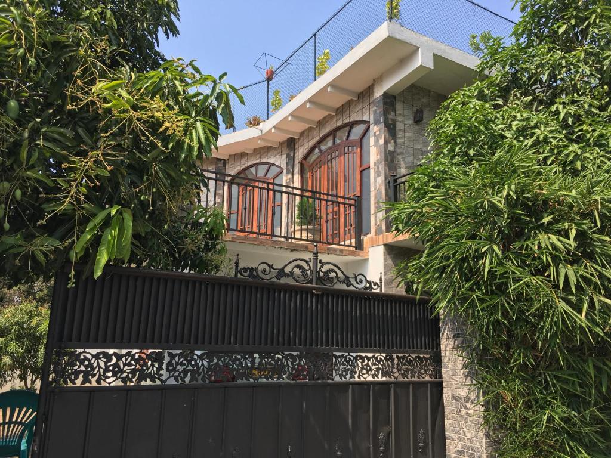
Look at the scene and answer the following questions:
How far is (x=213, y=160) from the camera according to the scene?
39.0 ft

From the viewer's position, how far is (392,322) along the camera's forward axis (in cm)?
492

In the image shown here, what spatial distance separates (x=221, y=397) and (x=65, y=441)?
1.13m

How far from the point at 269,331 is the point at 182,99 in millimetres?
2102

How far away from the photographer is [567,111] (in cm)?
469

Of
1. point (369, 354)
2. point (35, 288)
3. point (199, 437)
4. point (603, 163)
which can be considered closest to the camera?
point (199, 437)

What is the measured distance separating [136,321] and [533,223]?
346 centimetres

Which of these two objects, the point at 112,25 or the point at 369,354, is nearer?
the point at 112,25

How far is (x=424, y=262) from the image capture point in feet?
15.2

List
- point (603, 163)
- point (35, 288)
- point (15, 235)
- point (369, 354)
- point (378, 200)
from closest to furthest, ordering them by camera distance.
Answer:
point (15, 235) → point (603, 163) → point (369, 354) → point (378, 200) → point (35, 288)

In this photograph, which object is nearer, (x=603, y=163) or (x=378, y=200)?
(x=603, y=163)

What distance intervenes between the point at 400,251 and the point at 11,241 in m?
5.03

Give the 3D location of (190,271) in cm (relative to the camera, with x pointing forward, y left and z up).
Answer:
(453, 115, -42)

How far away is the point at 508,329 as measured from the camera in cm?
426

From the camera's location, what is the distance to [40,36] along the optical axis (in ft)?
9.70

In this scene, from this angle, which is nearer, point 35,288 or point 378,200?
point 378,200

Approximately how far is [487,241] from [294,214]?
11.6 ft

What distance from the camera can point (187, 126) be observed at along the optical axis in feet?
11.1

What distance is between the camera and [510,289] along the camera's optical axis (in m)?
3.79

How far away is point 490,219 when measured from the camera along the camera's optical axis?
4.08 metres

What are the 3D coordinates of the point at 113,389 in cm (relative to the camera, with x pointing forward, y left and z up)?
(331, 140, -117)

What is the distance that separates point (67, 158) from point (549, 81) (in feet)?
16.4

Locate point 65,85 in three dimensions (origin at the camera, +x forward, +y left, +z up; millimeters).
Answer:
(3188, 1682, 1008)
